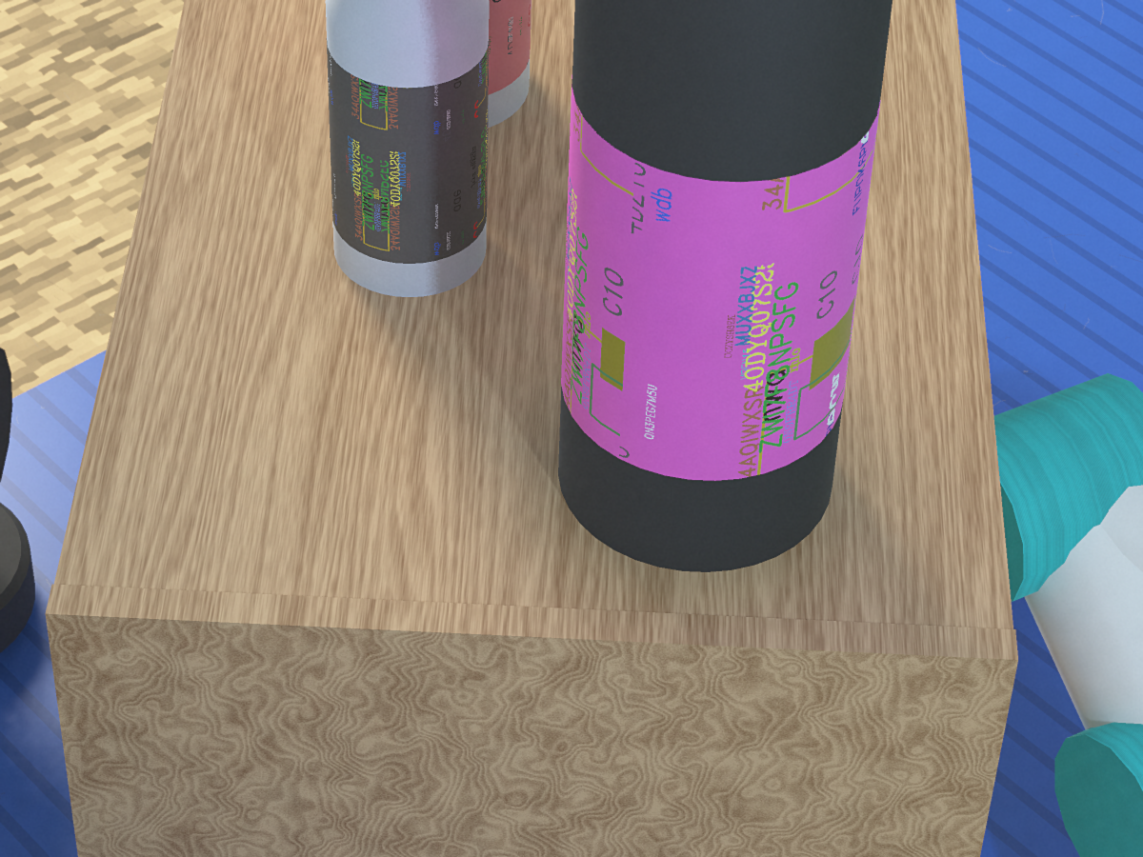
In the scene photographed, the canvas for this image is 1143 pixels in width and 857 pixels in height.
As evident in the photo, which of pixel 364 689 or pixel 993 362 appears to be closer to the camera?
pixel 364 689

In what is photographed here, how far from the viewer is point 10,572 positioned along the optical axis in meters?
1.456

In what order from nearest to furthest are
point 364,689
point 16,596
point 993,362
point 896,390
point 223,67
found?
point 364,689, point 896,390, point 223,67, point 16,596, point 993,362

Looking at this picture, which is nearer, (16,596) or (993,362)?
(16,596)

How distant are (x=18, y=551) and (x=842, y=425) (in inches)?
23.75

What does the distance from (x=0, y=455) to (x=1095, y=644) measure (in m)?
0.533

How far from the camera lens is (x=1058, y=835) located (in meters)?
1.401

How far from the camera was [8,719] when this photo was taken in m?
1.434

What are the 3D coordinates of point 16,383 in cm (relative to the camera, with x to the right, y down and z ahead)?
(-50.3, -4.1, 273.2)

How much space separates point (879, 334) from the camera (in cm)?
101.6

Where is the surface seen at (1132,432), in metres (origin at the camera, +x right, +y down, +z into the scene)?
(0.226, 0.002, 1.216)

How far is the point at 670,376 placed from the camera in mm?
879

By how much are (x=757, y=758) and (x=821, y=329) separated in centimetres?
14.8

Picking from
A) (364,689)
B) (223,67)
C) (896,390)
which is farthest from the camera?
(223,67)

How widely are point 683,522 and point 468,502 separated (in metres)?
0.075

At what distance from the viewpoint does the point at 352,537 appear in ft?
3.085

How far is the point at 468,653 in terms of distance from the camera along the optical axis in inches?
36.14

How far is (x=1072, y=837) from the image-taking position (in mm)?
1233

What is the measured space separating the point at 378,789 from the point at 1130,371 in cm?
77.8

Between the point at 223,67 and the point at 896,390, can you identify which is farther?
the point at 223,67

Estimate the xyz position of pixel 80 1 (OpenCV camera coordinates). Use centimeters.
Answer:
(-51.5, -44.8, 315.9)

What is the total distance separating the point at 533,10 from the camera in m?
1.145

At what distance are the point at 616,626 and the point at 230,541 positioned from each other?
124 mm
